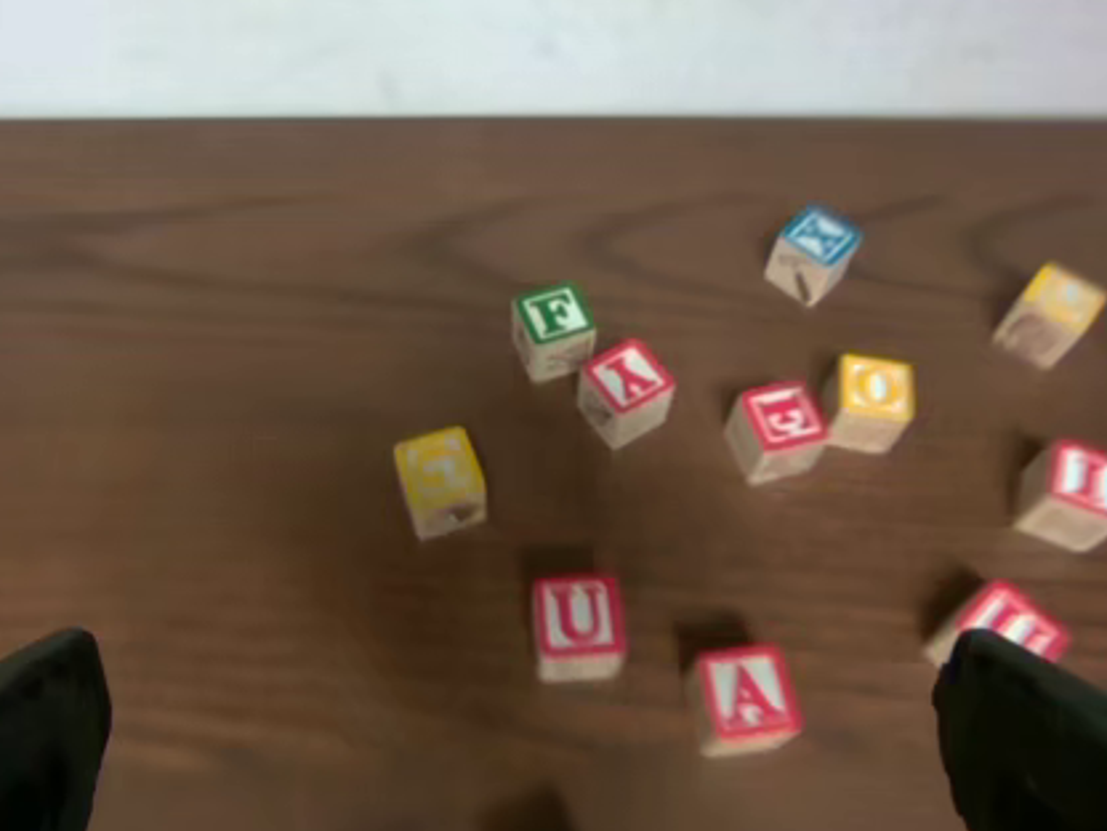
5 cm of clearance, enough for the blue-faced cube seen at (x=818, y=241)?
Yes.
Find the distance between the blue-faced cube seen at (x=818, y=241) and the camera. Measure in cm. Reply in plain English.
Around 41.6 cm.
